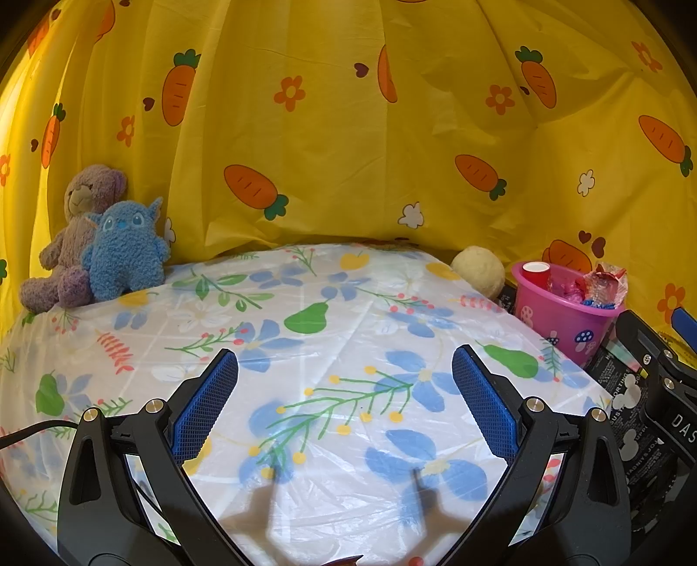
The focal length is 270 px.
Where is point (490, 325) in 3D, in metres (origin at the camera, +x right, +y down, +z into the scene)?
(0.223, 0.074, 0.358)

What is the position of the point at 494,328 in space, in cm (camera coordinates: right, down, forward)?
(22.6, 7.7, 35.2)

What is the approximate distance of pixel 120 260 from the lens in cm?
35.6

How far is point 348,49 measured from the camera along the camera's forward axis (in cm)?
35.8

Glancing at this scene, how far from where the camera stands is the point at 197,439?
6.7 cm

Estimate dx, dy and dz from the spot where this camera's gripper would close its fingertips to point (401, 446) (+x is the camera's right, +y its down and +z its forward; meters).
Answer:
(0.049, 0.110, 0.060)

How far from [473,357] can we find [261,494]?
0.18 m

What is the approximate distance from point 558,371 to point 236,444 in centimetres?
38.7

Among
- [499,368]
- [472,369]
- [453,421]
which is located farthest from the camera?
[499,368]

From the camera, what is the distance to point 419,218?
21.75 inches

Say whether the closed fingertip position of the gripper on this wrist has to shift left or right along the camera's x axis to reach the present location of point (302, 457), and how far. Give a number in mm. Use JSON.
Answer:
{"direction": "left", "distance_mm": 34}

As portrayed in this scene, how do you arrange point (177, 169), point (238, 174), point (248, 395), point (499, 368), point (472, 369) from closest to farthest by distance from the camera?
point (472, 369), point (248, 395), point (499, 368), point (177, 169), point (238, 174)

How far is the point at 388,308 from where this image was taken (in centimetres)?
40.3

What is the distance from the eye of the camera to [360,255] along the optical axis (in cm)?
56.1

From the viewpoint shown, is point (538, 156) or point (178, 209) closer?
point (178, 209)

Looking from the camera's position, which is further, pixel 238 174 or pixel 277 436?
pixel 238 174

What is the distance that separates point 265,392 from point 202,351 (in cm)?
11.1

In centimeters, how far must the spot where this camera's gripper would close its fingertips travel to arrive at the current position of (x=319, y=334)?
21.8

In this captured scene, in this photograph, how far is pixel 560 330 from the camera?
0.29 m

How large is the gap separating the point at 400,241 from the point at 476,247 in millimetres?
191

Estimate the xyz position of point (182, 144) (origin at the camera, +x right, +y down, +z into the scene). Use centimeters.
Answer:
(-30.0, -24.7, 37.8)

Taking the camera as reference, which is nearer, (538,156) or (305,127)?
(305,127)

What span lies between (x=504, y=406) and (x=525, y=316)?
385 mm

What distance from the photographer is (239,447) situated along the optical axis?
0.587ft

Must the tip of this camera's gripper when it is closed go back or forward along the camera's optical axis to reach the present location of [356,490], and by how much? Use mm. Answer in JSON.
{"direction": "forward", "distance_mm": 23}

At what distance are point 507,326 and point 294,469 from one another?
35.5cm

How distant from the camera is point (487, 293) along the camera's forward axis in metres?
0.54
